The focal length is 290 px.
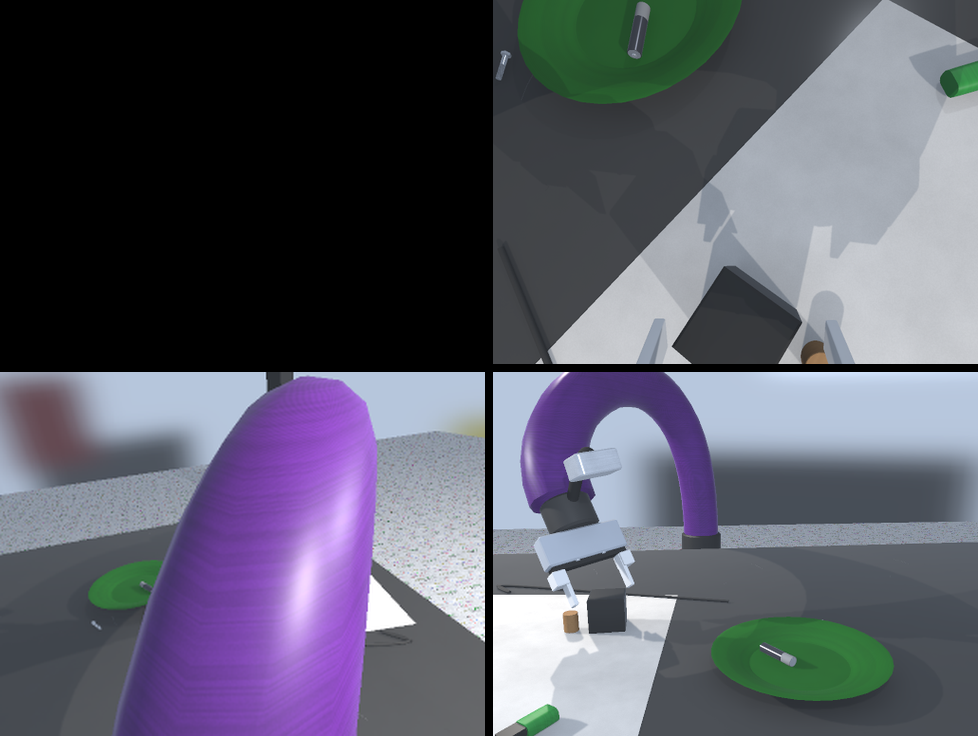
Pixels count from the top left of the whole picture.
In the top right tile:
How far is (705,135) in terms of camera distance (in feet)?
0.674

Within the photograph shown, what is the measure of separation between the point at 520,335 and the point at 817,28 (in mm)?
289

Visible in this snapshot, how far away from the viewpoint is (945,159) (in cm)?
17.9

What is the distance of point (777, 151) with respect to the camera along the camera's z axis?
0.195 metres

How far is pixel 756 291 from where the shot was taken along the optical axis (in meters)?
0.134

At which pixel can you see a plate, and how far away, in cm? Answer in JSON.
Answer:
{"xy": [598, 41], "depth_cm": 23.6}

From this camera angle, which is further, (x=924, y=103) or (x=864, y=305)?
(x=924, y=103)

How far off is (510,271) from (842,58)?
0.876 ft

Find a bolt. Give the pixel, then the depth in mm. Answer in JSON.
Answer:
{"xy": [503, 63], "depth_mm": 243}

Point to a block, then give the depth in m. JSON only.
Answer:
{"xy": [737, 324], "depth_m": 0.131}

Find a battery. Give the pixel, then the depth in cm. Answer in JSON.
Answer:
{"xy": [638, 30], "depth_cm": 22.1}

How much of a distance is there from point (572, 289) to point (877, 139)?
21.8 centimetres

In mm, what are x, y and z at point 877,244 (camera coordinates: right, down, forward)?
(83, 36, 171)

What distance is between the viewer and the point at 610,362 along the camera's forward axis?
174 mm

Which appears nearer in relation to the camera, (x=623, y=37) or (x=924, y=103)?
(x=924, y=103)

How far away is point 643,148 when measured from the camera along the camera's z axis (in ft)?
0.688

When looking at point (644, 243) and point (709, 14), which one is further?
point (709, 14)

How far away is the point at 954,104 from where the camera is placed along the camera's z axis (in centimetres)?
18.7

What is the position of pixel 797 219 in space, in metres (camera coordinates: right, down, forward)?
(0.038, 0.023, 0.181)

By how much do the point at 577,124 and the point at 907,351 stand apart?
25.7cm

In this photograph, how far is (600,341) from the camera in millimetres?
178
